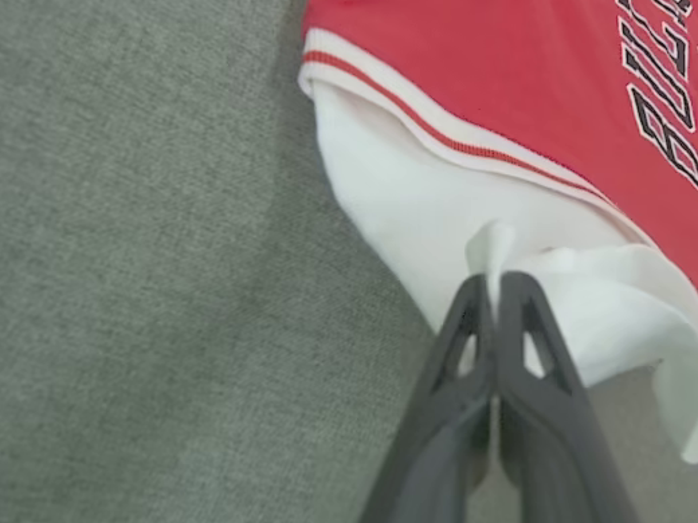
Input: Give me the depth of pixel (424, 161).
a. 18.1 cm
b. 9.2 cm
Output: a
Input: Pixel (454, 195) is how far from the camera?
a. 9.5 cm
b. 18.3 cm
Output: b
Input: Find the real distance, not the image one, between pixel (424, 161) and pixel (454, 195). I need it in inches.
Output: 0.5 in
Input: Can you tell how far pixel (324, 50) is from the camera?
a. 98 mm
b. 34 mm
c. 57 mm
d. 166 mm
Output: d
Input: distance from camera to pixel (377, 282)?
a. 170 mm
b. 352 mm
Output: a
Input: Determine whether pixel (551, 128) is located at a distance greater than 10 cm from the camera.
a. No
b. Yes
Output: b
